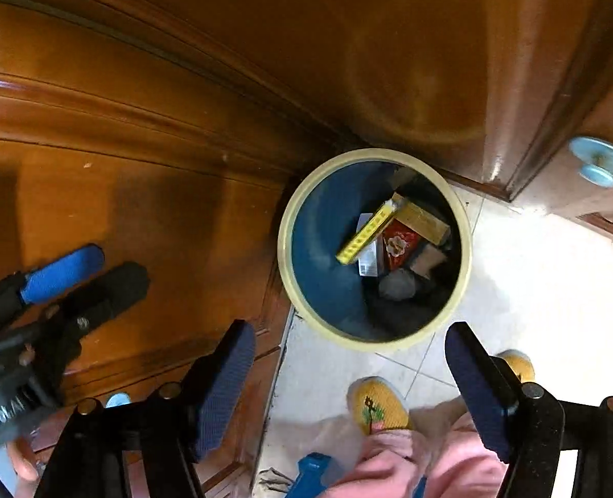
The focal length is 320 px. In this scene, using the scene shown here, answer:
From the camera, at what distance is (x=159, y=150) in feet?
0.826

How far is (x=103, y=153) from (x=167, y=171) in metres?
0.072

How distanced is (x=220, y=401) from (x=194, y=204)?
25.9 centimetres

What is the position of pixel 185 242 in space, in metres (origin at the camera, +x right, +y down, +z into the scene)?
(-0.129, -0.006, 0.318)

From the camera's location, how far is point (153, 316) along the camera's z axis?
302 mm

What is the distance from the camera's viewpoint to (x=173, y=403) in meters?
0.077

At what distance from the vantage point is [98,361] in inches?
9.66

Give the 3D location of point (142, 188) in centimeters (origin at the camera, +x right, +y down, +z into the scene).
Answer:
(-14.8, -5.2, 25.2)

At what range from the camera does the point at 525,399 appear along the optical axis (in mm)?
65

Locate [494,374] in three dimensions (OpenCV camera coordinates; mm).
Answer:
(56, 39, 79)

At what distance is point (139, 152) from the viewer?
23.6cm

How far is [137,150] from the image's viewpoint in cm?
23.4

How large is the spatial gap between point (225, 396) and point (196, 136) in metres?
0.256

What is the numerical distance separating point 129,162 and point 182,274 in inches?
5.46

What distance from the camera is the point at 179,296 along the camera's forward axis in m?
0.330

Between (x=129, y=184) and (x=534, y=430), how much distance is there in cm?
29.6

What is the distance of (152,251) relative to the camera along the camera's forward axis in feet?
0.926

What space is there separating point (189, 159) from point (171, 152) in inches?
0.91
